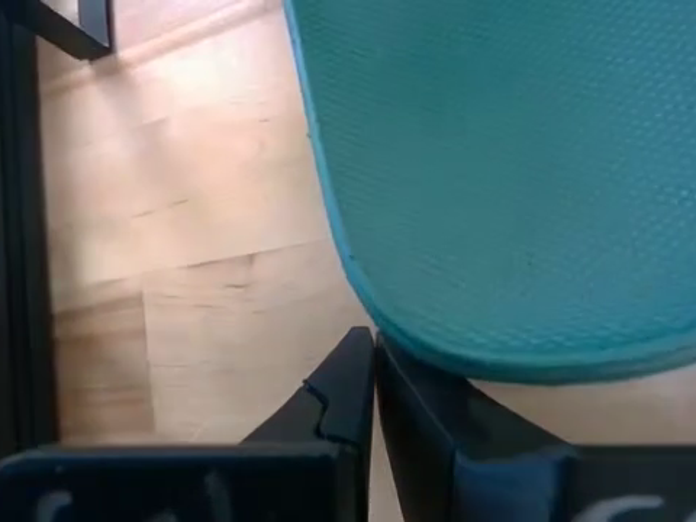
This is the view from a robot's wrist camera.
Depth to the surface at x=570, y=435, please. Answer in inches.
4.1

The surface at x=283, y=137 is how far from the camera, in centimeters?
12.4

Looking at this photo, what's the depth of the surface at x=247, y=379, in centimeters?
11.8

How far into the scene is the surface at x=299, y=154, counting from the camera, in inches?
4.8

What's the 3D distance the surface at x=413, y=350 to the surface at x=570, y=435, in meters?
0.042

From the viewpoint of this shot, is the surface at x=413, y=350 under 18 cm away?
Yes

